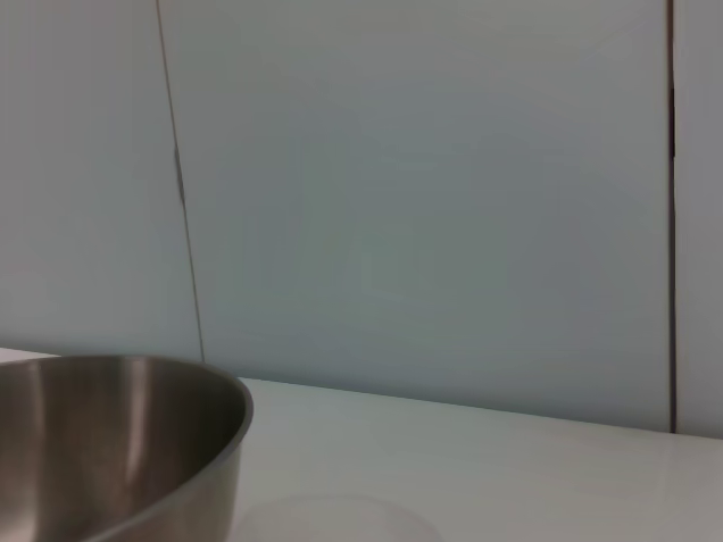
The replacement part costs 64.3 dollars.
Ranking pixel (290, 465) and pixel (191, 113) by distance from the camera, which comes out farther?
Pixel (191, 113)

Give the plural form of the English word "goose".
The plural of "goose" is "geese".

Is it pixel (181, 369) or pixel (609, 39) that's closer to the camera?
Pixel (181, 369)

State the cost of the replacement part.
The replacement part costs 64.3 dollars.

camera to pixel (649, 308) distance pls
43.2 cm

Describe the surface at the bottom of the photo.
A smooth white surface

the depth at the bowl wall @ (124, 447)?
33.0 cm

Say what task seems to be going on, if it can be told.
Unclear from this view

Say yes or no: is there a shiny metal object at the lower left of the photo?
Yes, there is.

